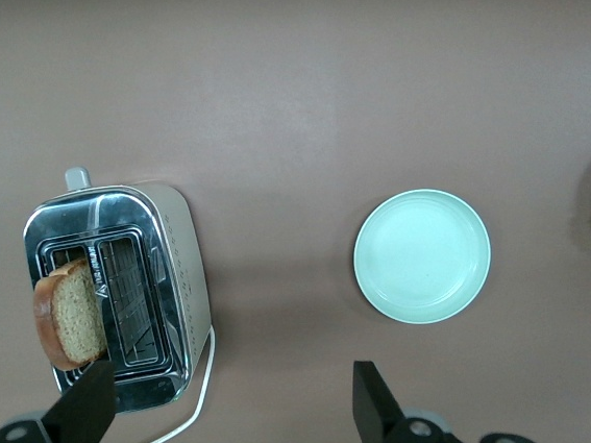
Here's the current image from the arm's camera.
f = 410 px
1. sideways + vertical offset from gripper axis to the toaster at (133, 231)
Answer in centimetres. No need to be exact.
12 to the left; 2 up
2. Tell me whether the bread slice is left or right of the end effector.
left
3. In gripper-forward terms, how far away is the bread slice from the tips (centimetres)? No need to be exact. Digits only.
24
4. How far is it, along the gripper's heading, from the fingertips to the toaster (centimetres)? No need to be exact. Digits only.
26
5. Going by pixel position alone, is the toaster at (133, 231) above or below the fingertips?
above
